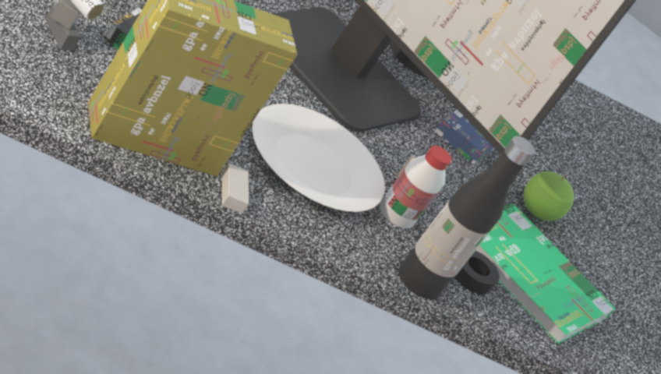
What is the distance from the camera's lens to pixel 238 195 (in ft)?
7.121

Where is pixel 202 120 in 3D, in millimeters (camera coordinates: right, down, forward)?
(-146, -76, 2144)

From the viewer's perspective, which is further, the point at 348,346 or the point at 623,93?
the point at 623,93

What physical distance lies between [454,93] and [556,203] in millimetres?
208

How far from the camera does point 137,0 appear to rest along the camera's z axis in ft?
7.872

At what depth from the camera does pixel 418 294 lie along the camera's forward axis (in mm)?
2239

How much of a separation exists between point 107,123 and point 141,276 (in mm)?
1126

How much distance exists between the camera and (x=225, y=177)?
2.198 m

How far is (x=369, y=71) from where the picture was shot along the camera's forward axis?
99.69 inches

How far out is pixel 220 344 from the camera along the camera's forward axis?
10.495 feet

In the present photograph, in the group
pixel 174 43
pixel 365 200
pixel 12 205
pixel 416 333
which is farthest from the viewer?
pixel 416 333

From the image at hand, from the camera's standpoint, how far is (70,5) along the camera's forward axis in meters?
2.213

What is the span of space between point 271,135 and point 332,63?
0.239 metres

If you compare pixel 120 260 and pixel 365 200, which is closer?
pixel 365 200

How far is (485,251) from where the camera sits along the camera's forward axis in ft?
7.734

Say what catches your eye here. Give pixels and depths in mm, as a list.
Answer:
- cube [66,13]: 2214 mm

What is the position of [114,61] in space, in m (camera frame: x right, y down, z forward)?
(-0.246, -0.142, 2.138)

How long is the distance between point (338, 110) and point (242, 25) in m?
0.375
